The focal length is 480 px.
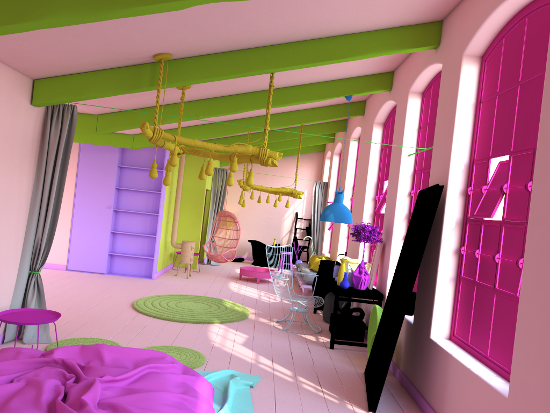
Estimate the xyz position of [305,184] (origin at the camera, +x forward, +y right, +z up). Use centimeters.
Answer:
(1568, 102, 90)

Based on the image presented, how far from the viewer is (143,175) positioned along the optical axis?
34.0 ft

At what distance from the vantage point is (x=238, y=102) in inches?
290

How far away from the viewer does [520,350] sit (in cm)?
313

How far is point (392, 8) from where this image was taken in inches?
189

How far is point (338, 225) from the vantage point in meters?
11.2

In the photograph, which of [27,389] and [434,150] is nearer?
[27,389]

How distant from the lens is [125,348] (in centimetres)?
410

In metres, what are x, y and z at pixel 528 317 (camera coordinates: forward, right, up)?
(3.08, 1.64, -0.68)

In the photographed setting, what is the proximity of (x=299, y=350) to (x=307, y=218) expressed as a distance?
9657 mm

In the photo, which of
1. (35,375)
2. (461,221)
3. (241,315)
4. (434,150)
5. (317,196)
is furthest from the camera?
(317,196)

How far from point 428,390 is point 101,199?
7.80 metres

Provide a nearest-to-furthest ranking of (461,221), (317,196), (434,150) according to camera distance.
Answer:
(461,221)
(434,150)
(317,196)

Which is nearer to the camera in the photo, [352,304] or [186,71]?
[186,71]

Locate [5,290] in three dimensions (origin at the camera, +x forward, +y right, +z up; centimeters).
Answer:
(520, -295, -85)

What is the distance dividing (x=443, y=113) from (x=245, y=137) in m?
6.88

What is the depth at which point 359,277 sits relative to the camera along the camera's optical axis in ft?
21.7

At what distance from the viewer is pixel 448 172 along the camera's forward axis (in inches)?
186

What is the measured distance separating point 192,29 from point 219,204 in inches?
366

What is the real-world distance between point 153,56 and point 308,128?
6661 mm

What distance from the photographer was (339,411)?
174 inches

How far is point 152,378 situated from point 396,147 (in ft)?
15.3
